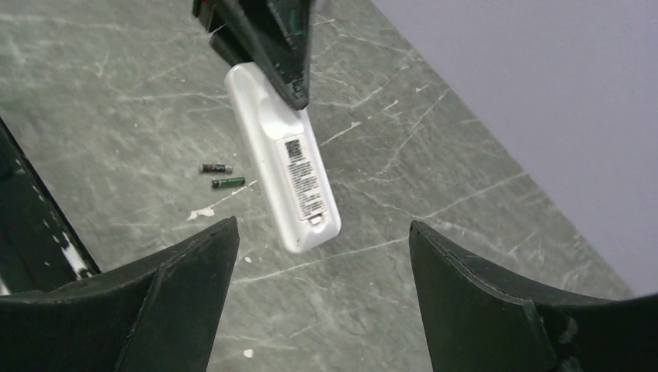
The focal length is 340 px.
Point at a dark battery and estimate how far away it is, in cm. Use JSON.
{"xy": [231, 182], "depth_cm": 45.2}
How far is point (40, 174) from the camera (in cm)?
37.9
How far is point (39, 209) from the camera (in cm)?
36.2
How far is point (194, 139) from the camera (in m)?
0.466
